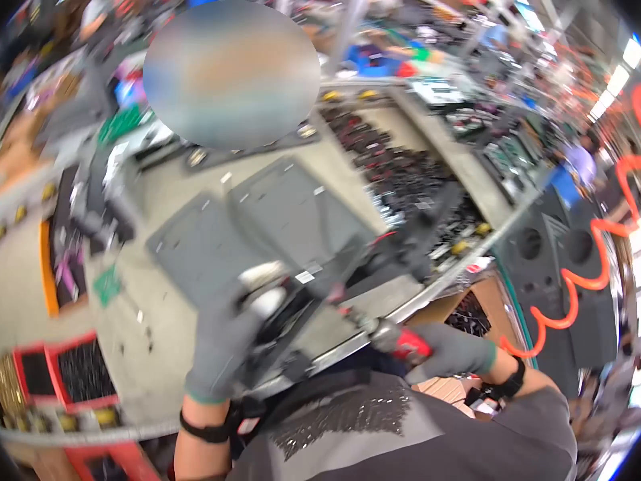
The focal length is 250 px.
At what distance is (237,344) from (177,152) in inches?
15.36

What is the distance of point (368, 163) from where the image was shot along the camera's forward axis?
63.3cm

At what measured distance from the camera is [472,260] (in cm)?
52.9

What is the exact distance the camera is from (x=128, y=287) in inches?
12.14

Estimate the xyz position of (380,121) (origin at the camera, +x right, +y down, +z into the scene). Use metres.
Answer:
(0.190, -0.372, 0.691)

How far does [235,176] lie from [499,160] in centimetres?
82.4

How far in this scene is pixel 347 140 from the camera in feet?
2.066

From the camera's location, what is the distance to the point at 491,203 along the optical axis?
61.7 cm

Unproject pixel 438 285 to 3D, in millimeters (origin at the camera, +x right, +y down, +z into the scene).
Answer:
(242, 93, 455)

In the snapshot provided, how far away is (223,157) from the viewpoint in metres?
0.442

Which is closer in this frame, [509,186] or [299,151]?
[299,151]

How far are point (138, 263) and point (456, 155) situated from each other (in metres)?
0.847

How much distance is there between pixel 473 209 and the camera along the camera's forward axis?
66.4 cm

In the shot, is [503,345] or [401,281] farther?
[503,345]

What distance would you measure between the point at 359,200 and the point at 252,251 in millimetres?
226

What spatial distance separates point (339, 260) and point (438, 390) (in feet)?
1.950

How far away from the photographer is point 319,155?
0.491m

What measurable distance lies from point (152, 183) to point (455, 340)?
22.43 inches

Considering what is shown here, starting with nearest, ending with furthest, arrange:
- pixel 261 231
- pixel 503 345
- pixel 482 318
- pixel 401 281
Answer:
1. pixel 261 231
2. pixel 401 281
3. pixel 503 345
4. pixel 482 318

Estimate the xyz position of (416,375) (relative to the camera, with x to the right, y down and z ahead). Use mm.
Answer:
(119, 167, 254)

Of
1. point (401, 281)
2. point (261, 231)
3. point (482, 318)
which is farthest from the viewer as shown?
point (482, 318)

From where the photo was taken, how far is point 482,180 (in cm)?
63.7
